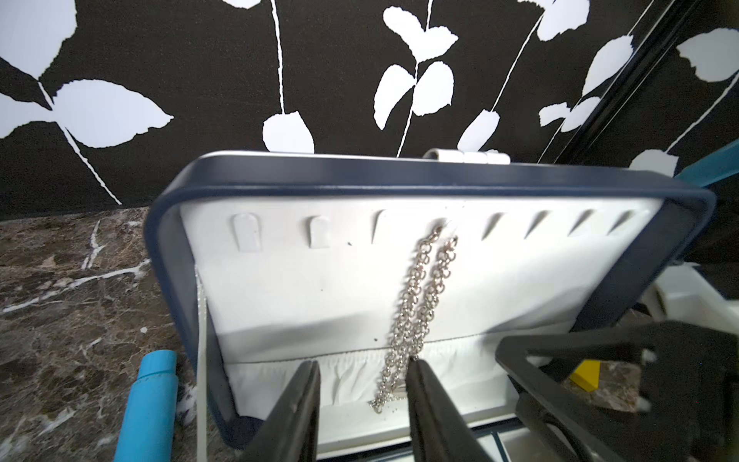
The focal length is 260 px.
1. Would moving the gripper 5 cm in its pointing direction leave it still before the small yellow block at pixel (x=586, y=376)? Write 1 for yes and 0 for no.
1
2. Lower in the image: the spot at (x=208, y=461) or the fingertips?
the spot at (x=208, y=461)
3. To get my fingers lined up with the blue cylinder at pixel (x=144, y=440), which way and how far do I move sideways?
left by 15.0 cm
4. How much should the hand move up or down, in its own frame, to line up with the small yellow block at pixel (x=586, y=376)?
down by 16.7 cm
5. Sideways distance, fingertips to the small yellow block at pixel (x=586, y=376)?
right by 23.3 cm
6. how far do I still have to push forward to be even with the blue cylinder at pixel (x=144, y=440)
3.4 cm
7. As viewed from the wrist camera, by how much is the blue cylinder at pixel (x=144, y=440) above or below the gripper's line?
down by 11.7 cm
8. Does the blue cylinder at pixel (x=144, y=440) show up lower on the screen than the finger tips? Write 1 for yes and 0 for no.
1
